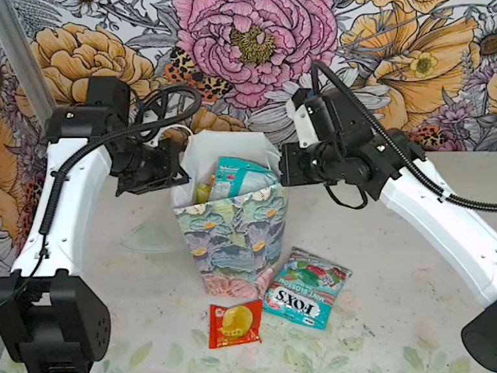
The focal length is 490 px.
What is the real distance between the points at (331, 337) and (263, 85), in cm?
57.1
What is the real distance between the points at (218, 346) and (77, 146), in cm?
48.8
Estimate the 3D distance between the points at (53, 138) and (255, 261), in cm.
41.8
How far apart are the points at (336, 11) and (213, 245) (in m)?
0.53
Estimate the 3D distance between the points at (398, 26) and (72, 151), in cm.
71.8
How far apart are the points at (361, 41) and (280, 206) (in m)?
0.43
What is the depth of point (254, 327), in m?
0.93
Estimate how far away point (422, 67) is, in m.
1.09
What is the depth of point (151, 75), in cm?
109.9
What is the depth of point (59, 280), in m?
0.49
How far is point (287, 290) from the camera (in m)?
0.96
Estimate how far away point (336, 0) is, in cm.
97.1
